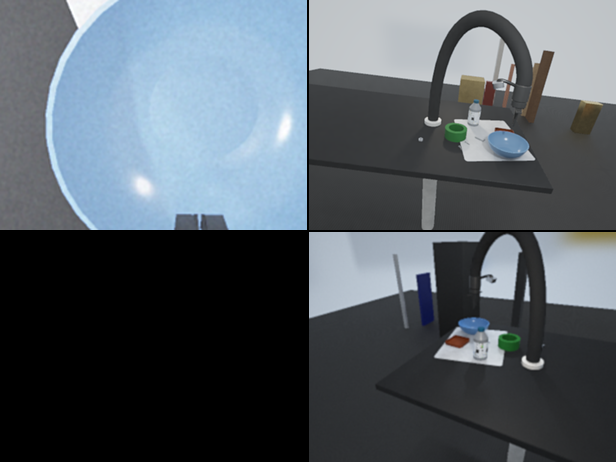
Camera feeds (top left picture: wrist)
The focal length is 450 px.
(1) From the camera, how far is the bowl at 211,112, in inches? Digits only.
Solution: 11.9
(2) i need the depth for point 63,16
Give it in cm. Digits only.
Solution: 29.3
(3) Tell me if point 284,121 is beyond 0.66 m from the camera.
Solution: No.
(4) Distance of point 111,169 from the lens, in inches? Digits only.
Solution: 11.6
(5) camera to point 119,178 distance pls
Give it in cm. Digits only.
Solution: 29.8
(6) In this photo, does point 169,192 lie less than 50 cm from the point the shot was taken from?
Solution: Yes.
